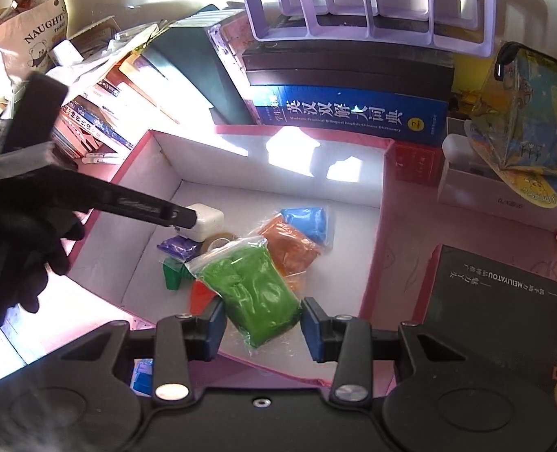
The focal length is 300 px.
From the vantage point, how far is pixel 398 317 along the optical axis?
0.858 feet

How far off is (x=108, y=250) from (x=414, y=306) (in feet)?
1.079

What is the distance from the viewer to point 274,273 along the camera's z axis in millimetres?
143

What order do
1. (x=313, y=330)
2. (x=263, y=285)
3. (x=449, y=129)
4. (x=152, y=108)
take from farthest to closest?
1. (x=152, y=108)
2. (x=449, y=129)
3. (x=263, y=285)
4. (x=313, y=330)

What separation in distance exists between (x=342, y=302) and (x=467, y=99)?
11.88 inches

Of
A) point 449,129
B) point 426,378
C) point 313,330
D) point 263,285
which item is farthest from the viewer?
point 449,129

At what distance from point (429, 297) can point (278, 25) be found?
0.331 metres

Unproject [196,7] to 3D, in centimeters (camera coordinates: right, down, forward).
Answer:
(-12.1, -34.1, 36.8)

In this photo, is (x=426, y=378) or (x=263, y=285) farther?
(x=263, y=285)

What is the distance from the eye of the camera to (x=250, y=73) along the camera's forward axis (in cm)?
29.6

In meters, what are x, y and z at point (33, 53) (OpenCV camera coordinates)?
(-0.430, -0.316, 0.337)

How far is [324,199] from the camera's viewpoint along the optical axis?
0.342m

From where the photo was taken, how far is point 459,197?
0.953ft

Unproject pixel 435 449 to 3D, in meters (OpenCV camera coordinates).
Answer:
(0.028, 0.038, 0.036)

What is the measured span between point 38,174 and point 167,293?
216 millimetres

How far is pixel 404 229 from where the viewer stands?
1.011 feet

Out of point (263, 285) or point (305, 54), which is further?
point (305, 54)

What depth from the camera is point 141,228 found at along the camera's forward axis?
1.157ft

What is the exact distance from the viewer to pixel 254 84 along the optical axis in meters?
0.306

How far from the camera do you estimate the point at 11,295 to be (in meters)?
0.149

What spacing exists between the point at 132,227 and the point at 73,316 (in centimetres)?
16.3

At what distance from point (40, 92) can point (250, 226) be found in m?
0.259
